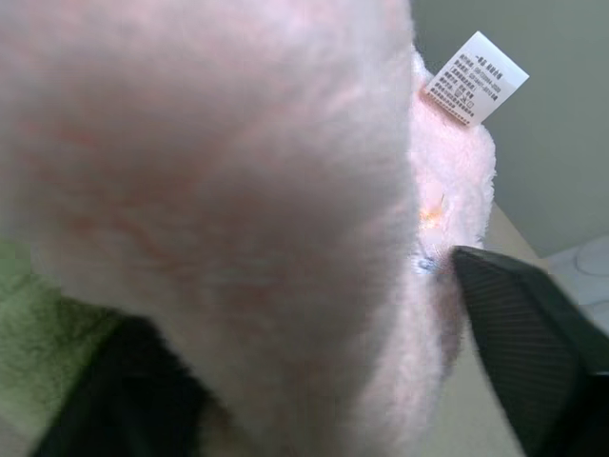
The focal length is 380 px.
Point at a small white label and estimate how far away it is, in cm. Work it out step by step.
Location: (481, 76)
Edge pixels: (451, 60), (500, 105)
Apparent size = √((500 − 451)² + (105 − 60)²) = 67 px
Physical size ≈ 2.4 cm
Depth = focal length × physical size ÷ apparent size = 380 × 2.4 ÷ 67 = 13.6 cm
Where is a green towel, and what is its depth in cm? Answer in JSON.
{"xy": [51, 333], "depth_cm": 6.6}
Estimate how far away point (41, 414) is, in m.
0.069
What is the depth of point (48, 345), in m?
0.066
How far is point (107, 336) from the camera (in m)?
0.067
